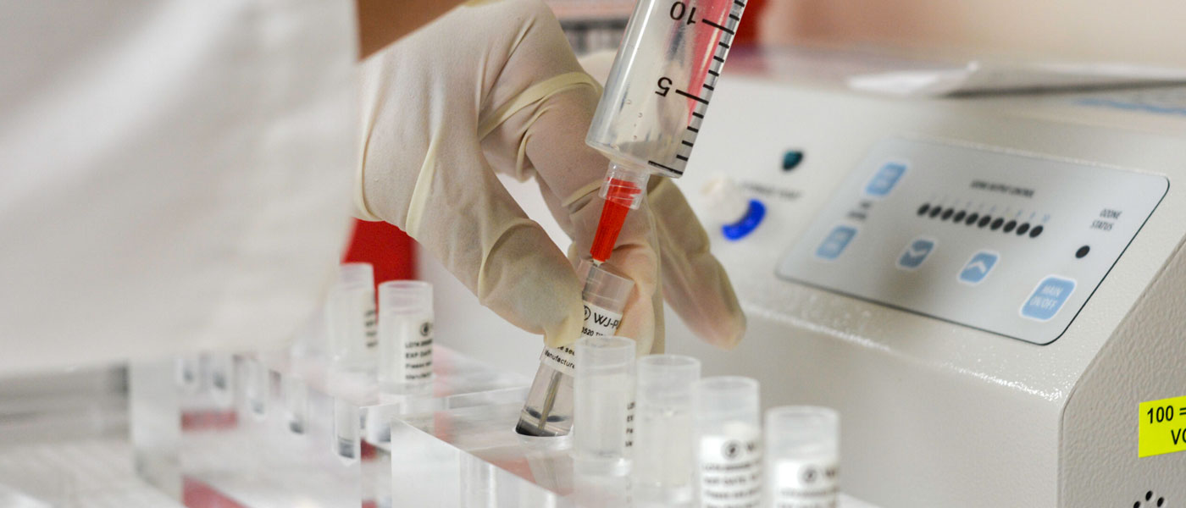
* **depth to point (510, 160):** 495 mm
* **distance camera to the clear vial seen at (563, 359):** 469 mm
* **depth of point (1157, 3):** 649 mm
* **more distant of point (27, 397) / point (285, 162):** Point (27, 397)
